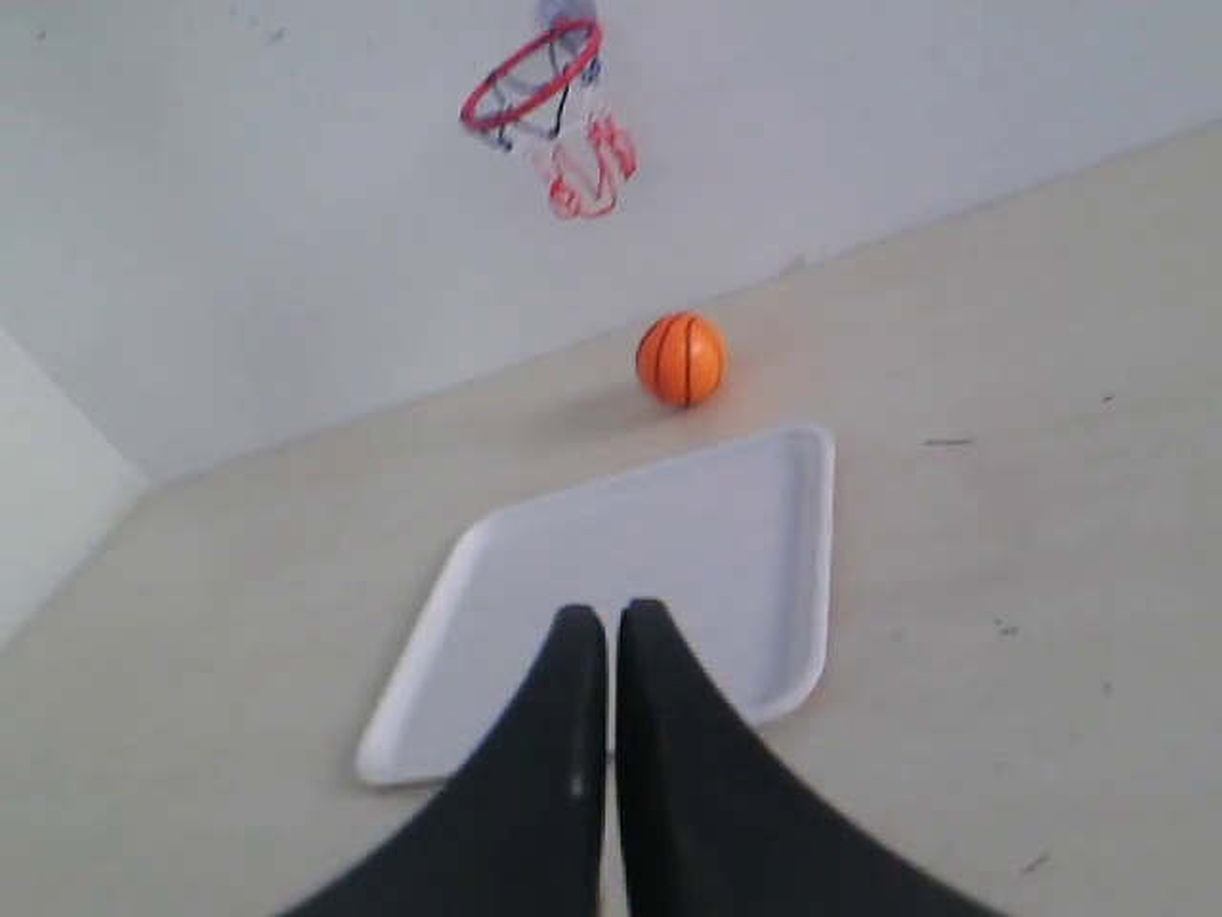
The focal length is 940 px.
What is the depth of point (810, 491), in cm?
48.9
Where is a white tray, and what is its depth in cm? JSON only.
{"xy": [718, 533], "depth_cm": 50.5}
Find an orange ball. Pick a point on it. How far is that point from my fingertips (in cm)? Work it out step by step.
Where the fingertips would meet: at (604, 671), depth ~ 12.0 cm
Orange ball: at (680, 354), depth ~ 58.4 cm
Ahead = object depth - fingertip depth = 58.4 - 12.0 = 46.4 cm
Right of the fingertips ~ 4.5 cm
Down from the fingertips ~ -7.4 cm
Total distance = sqrt(ahead**2 + right**2 + down**2) = sqrt(46.4**2 + 4.5**2 + (-7.4)**2) = 47.2 cm
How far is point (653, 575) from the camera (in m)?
0.505
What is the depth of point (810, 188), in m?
0.660
